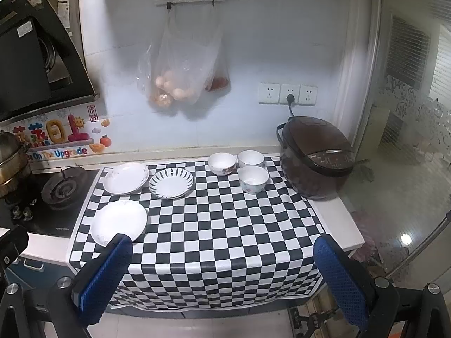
Of the bowl at (x=252, y=177) and the black-and-white checkered cloth at (x=217, y=247), which is a longer way from the camera?
the bowl
For my lab report, what is the width of the bowl at (x=252, y=177) in centimeters?
11.5 cm
